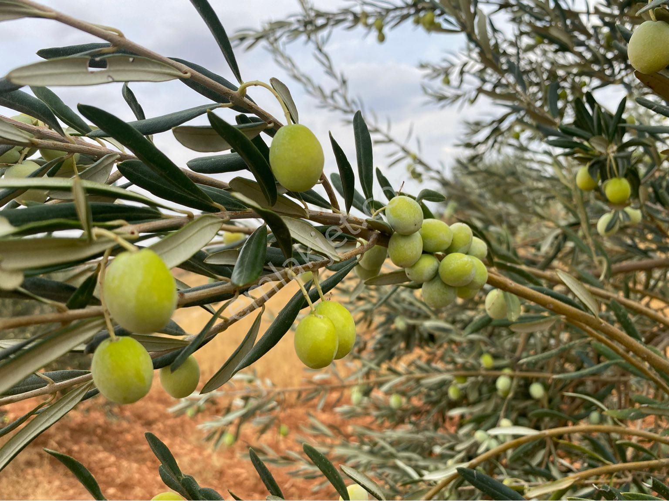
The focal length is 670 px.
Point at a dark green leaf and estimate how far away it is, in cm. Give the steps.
Position in the image: (142, 149)
Endpoints: (79, 104), (209, 202)
Apparent size = sqrt((209 - 79)**2 + (202 - 104)**2) = 163 px
Real size ~ 5.0 cm
Depth = focal length * real size / apparent size = 670 * 5.0 / 163 = 20.6 cm
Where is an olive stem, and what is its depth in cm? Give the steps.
Position in the image: (102, 295)
Endpoints: (104, 251), (112, 340)
Apparent size = sqrt((112 - 104)**2 + (340 - 251)**2) = 89 px
Real size ~ 2.4 cm
Depth = focal length * real size / apparent size = 670 * 2.4 / 89 = 18.1 cm
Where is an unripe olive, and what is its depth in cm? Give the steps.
Position in the image: (140, 291)
Endpoints: (130, 252), (150, 333)
Apparent size = sqrt((150 - 130)**2 + (333 - 252)**2) = 83 px
Real size ~ 2.1 cm
Depth = focal length * real size / apparent size = 670 * 2.1 / 83 = 17.0 cm
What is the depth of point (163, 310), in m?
0.174
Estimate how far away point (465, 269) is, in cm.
27.9
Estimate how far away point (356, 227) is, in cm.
25.9
